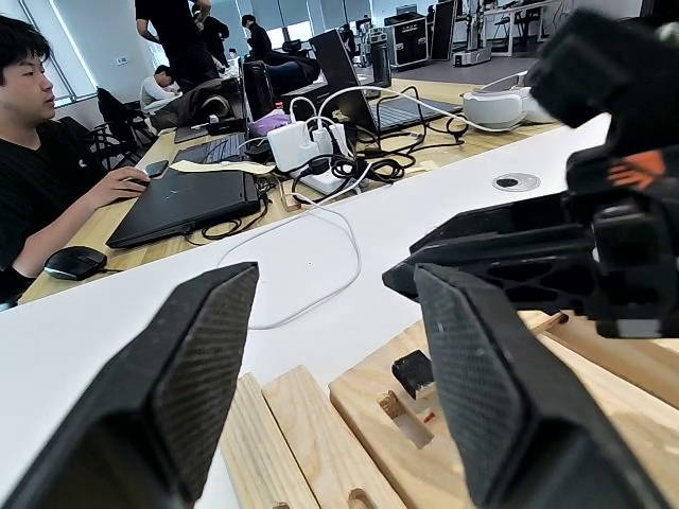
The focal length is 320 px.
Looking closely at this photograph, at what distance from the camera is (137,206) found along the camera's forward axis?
64.6cm

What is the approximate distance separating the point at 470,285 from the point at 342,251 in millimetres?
319

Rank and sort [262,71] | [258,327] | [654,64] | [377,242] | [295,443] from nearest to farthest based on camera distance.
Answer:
[654,64] < [295,443] < [258,327] < [377,242] < [262,71]

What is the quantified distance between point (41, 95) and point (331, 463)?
1086mm

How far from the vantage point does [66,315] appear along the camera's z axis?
0.401 m

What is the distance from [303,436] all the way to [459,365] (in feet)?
0.526

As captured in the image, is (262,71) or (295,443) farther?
(262,71)

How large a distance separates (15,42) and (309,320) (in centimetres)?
100.3

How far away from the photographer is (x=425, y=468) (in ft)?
0.556

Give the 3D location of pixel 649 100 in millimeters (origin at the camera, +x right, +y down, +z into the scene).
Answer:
(97, -50, 98)

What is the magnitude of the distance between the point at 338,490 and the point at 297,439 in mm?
39

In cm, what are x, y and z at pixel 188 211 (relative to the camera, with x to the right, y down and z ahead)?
(-25.9, -8.8, 56.2)

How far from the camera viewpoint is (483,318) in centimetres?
6.4

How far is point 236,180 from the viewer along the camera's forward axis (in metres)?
0.649

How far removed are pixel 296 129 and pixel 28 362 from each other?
50.0 centimetres

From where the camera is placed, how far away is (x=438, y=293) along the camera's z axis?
0.268 ft

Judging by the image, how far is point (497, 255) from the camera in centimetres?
11.6

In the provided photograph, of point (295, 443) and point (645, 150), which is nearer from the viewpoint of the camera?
point (645, 150)

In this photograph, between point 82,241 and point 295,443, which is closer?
point 295,443

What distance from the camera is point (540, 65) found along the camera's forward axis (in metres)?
0.110

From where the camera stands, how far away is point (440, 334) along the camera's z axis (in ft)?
0.264

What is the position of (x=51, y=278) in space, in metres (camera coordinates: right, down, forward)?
(-0.446, 0.026, 0.503)

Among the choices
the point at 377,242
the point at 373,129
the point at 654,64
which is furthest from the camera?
the point at 373,129
